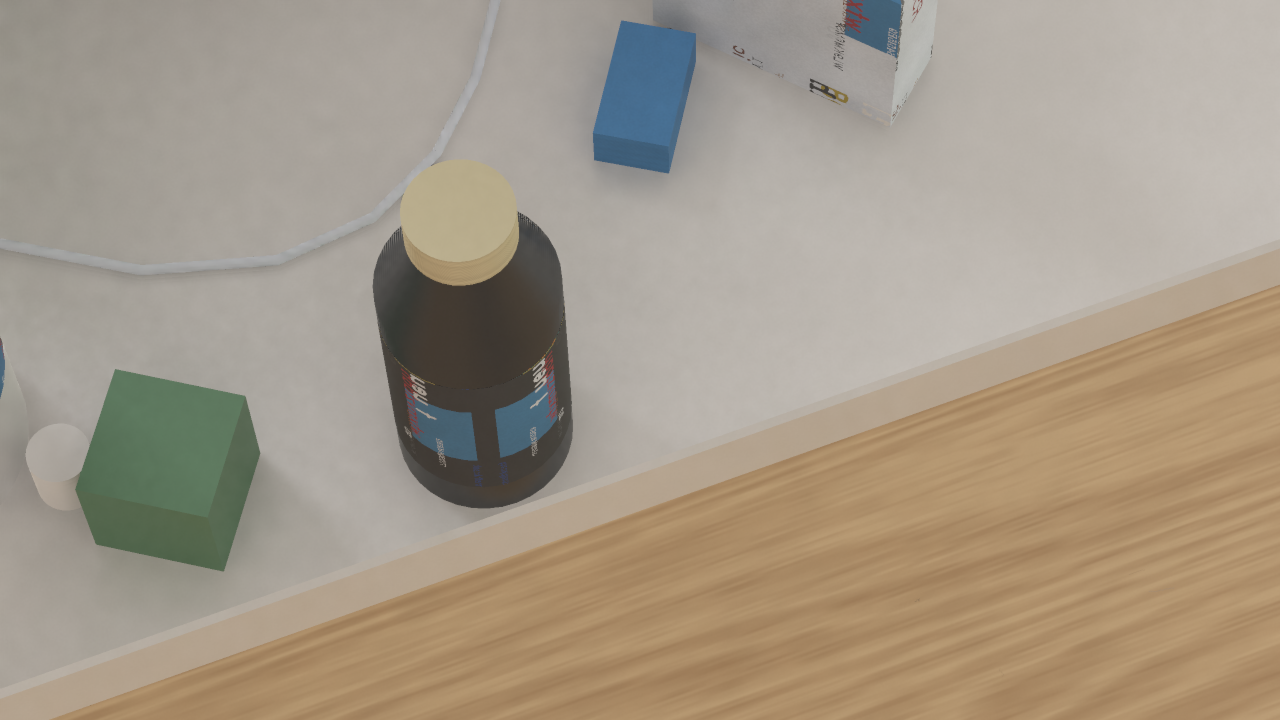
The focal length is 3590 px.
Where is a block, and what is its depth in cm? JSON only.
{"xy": [644, 97], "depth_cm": 106.6}
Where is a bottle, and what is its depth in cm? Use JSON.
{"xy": [474, 339], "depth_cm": 93.8}
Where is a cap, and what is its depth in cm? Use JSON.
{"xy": [57, 464], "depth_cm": 101.1}
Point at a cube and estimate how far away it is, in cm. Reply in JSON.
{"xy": [168, 470], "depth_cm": 99.0}
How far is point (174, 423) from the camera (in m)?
1.00
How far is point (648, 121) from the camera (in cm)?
106.2
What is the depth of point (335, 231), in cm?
106.2
